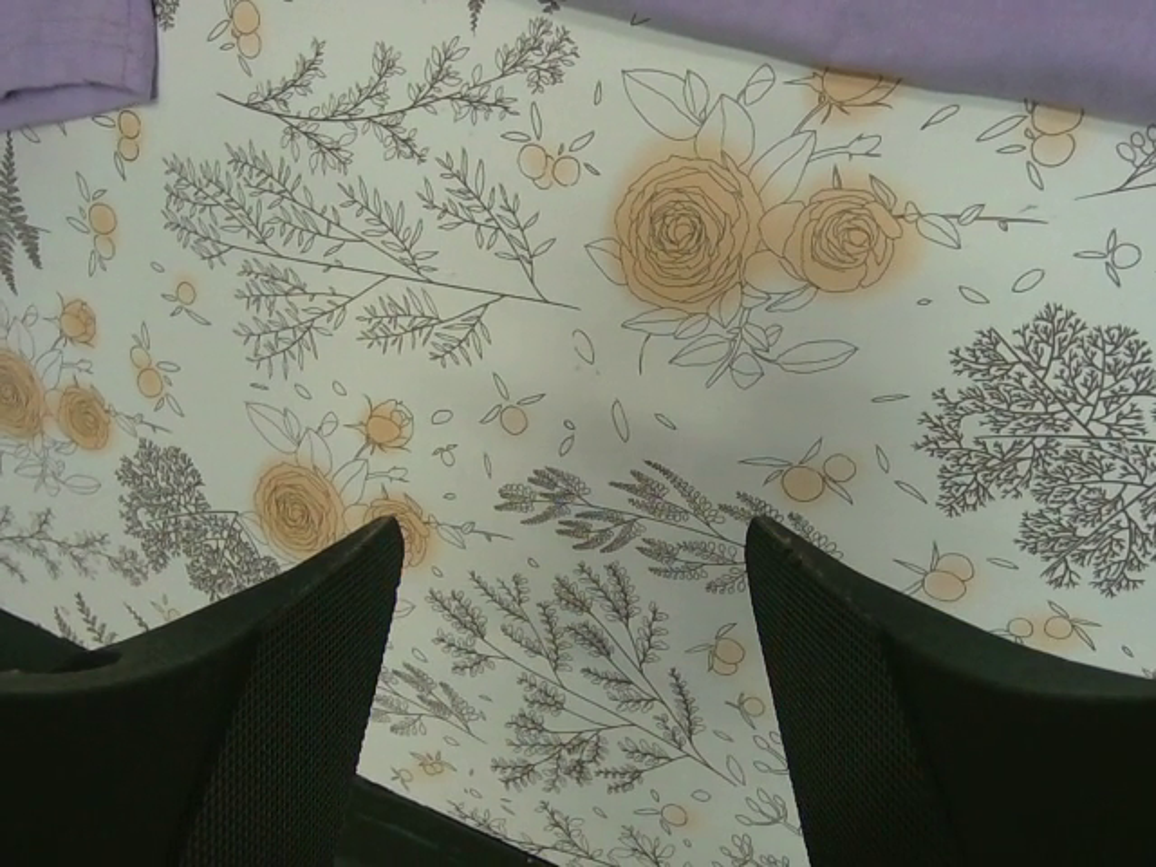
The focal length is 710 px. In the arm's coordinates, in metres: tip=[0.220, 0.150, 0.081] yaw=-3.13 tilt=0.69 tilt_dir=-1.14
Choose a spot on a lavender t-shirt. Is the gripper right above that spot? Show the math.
Lavender t-shirt: at (78, 58)
Going straight down, the gripper lands at: (650, 451)
Gap right in the picture ≈ -0.197 m
Gap up in the picture ≈ 0.121 m
Picture right, in the arm's axes = (cos(yaw), sin(yaw)) = (cos(-3.13), sin(-3.13)) = (-1.000, -0.012)
Picture up, in the arm's axes = (-sin(yaw), cos(yaw)) = (0.012, -1.000)
Move = gap right × picture right + gap up × picture up = -0.197 × (-1.000, -0.012) + 0.121 × (0.012, -1.000) = (0.198, -0.119) m
New position = tip + move = (0.220, 0.150) + (0.198, -0.119) = (0.418, 0.031) m
Distance to move = √(0.198² + (-0.119)²) = 0.231 m
Lined up (within 0.02 m)? 0.231 ≥ 0.02, so no
